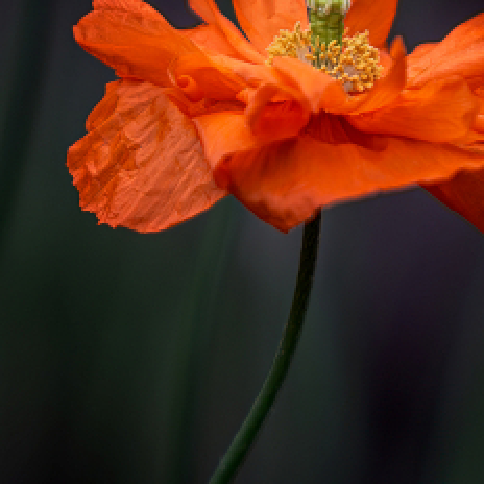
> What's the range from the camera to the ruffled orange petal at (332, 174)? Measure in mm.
122 mm
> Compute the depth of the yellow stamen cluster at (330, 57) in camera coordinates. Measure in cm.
15.1 cm
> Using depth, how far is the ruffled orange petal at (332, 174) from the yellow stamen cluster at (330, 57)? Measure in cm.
3.6 cm
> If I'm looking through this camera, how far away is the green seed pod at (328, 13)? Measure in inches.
5.8 in
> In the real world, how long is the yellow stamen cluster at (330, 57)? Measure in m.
0.018 m
